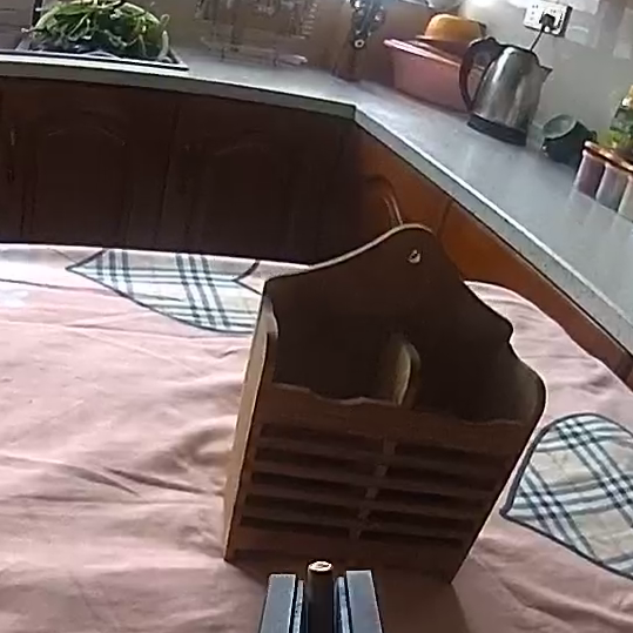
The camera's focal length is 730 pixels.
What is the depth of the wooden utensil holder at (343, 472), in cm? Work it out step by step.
True size ≈ 15.1 cm
Opposite edges: (245, 378), (531, 433)
Size in the image = √((531 − 245)² + (433 − 378)²) = 291 px
Depth = focal length × true size / size in the image = 730 × 15.1 / 291 = 37.9 cm
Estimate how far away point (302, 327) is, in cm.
38.2
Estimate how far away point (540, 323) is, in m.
0.776
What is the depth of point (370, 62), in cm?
176.7
